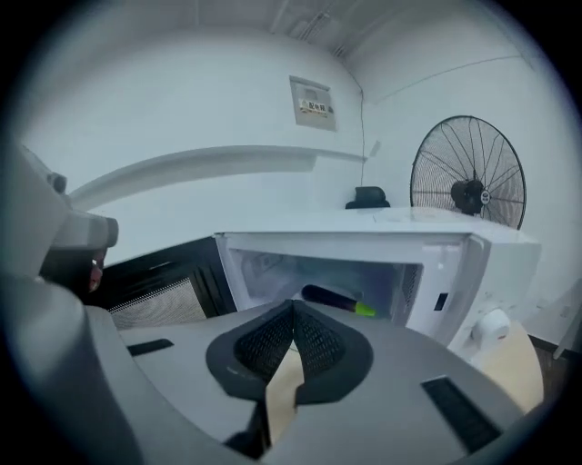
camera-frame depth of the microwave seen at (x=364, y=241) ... 12.5 centimetres
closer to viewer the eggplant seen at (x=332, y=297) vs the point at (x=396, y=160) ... The eggplant seen at (x=332, y=297)
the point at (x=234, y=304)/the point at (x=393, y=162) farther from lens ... The point at (x=393, y=162)
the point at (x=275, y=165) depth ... 105.4 centimetres
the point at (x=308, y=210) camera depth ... 125.2 centimetres
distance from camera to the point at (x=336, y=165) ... 118.0 centimetres
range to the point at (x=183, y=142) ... 63.1 centimetres
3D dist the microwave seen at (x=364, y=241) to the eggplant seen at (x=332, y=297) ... 15.7 centimetres
